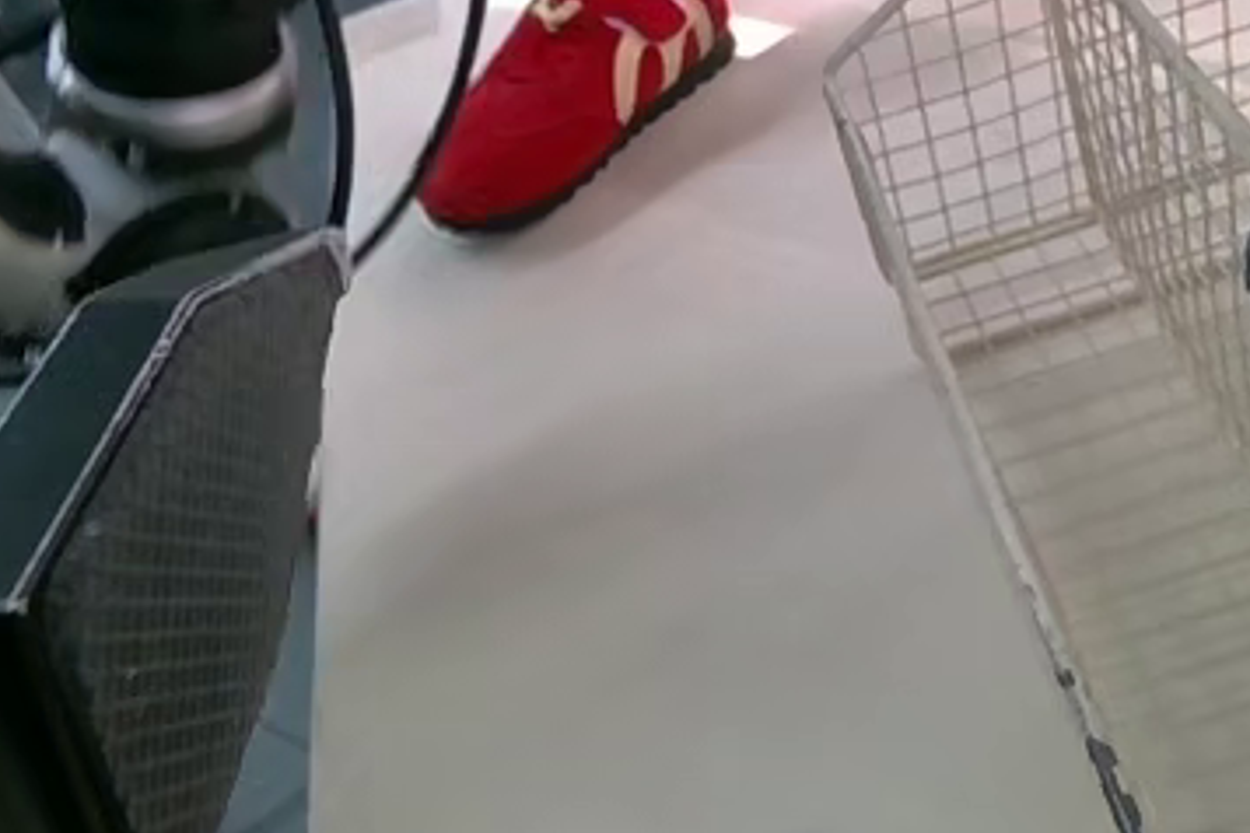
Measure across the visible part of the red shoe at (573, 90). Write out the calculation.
Actual size ≈ 6.7 cm
Endpoints: (518, 26), (621, 145)
Apparent size = √((621 - 518)² + (145 - 26)²) = 157 px
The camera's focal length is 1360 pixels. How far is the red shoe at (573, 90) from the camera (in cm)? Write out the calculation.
Depth = focal length × actual size / apparent size = 1360 × 6.7 / 157 = 58.0 cm
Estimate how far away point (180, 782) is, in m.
0.071
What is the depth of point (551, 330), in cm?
49.3
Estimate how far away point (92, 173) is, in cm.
37.7
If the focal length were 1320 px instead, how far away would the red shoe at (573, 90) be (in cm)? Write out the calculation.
Depth = focal length × actual size / apparent size = 1320 × 6.7 / 157 = 56.3 cm
